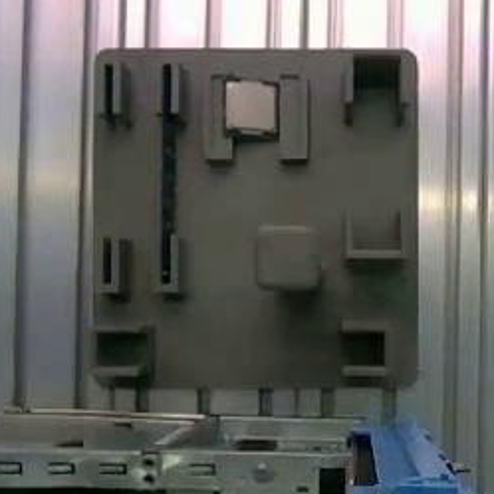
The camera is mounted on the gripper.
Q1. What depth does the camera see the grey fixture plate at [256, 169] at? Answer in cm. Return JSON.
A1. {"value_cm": 50.5}

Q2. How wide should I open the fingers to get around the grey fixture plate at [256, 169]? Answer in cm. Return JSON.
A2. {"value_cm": 20.6}

